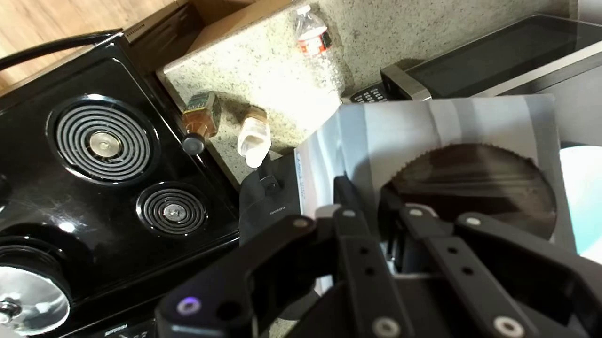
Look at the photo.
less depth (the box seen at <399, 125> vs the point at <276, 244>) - the point at <276, 244>
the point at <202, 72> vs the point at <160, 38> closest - the point at <202, 72>
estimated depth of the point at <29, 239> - 34 inches
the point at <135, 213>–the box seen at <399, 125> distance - 34 inches
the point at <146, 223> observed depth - 35 inches
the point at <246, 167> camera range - 37 inches
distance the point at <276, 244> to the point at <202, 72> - 29 inches
